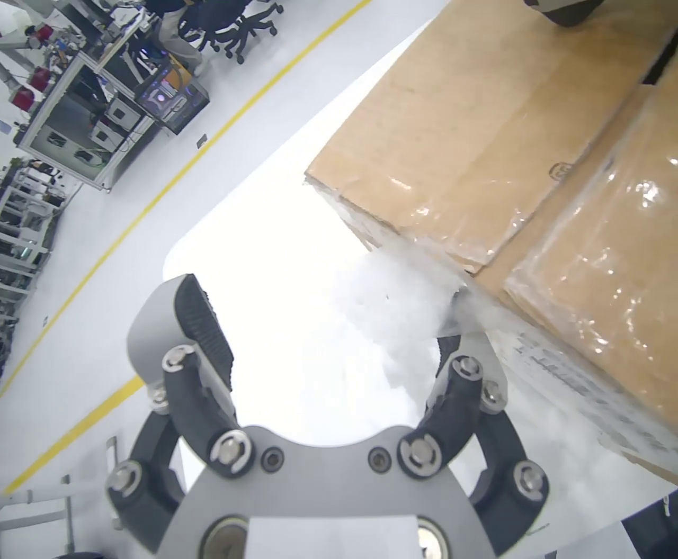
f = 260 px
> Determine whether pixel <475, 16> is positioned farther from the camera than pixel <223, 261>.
no
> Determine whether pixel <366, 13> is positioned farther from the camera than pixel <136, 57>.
no
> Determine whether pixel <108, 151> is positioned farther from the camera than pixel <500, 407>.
yes
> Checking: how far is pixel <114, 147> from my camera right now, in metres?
roughly 2.49 metres
